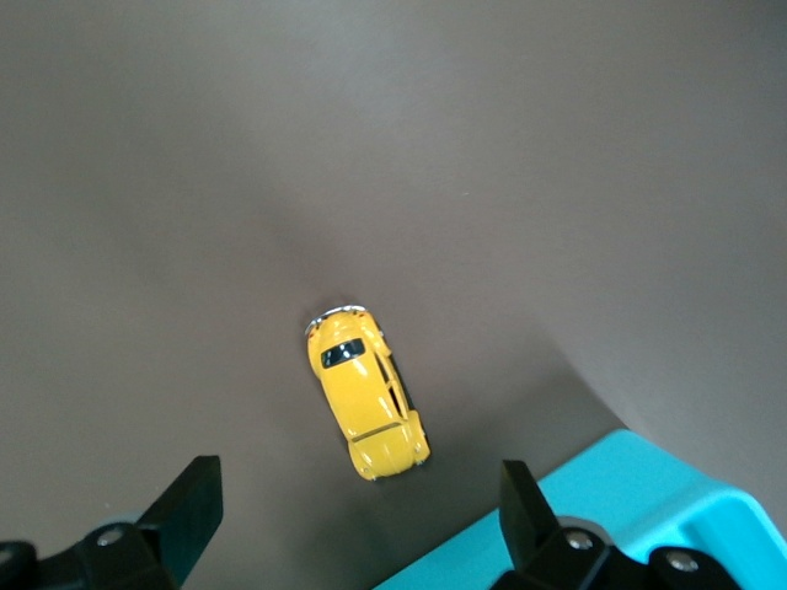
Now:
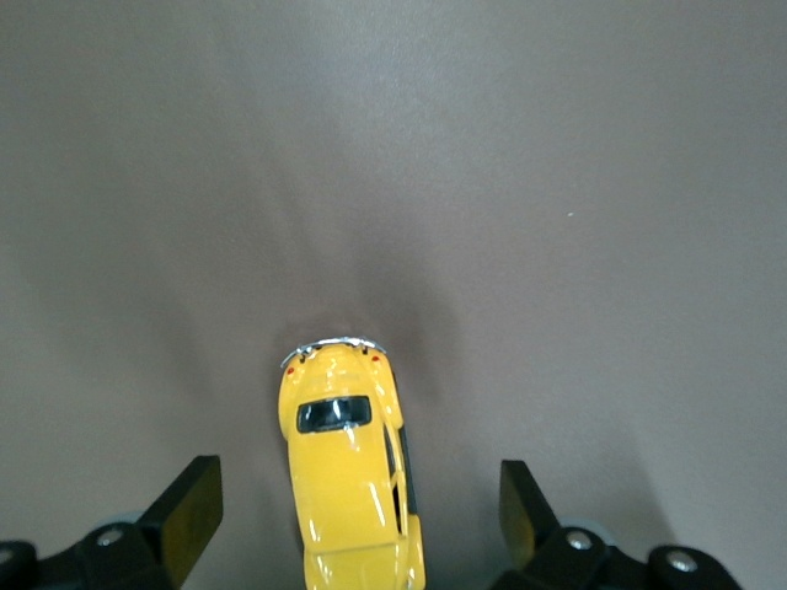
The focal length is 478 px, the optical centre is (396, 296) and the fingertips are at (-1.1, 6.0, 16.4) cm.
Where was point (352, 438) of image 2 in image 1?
[356, 364]
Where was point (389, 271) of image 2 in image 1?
[357, 258]
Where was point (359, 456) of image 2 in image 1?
[363, 375]
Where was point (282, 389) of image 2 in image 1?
[309, 348]
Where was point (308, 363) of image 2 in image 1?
[321, 328]
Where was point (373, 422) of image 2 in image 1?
[366, 352]
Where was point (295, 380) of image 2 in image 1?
[315, 340]
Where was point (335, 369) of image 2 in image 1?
[338, 327]
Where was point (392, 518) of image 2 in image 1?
[393, 407]
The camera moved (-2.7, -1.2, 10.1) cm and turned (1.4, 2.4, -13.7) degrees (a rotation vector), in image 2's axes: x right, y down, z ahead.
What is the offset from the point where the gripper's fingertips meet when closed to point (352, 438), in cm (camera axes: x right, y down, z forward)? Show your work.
Match in image 1: (356, 364)
Lens distortion: small
With the camera's turn undone = (356, 364) rotated by (-1.4, -2.4, 13.7) degrees = (319, 362)
Disparity in y = 362 - 438 = -76 px
Pixels from centre = 362 - 296 = 66 px
Depth = (focal length * move down - pixels from centre * move ahead) / disparity = (478 * (-1.2) - 66 * 10.1) / (-76) = (-573.6 - 666.6) / (-76) = -1240.2 / (-76) = 16.3 cm
Right of the camera = (x - centre x) * depth / focal length = (352 - 396) * 16.3 / 478 = -1.5 cm
Down from the camera = (y - centre y) * depth / focal length = (438 - 296) * 16.3 / 478 = 4.8 cm
Offset = (right, down, depth) - fingertips = (-1.5, 4.8, 16.3) - (-1.1, 6.0, 16.4) = (-0.4, -1.2, -0.1) cm
If I closed now, would that point be between the fingertips? maybe
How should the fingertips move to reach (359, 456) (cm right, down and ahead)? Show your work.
Match in image 1: (363, 375)
Lens distortion: small
With the camera's turn undone = (363, 375) rotated by (-1.4, -2.4, 13.7) degrees = (323, 375)
Disparity in y = 375 - 456 = -81 px
Pixels from centre = 375 - 296 = 79 px
Depth = (focal length * move down - pixels from centre * move ahead) / disparity = (478 * (-1.2) - 79 * 10.1) / (-81) = (-573.6 - 797.9) / (-81) = -1371.5 / (-81) = 16.9 cm
Right of the camera = (x - centre x) * depth / focal length = (359 - 396) * 16.9 / 478 = -1.3 cm
Down from the camera = (y - centre y) * depth / focal length = (456 - 296) * 16.9 / 478 = 5.7 cm
Offset = (right, down, depth) - fingertips = (-1.3, 5.7, 16.9) - (-1.1, 6.0, 16.4) = (-0.2, -0.3, 0.5) cm
If I closed now, would that point be between the fingertips? maybe
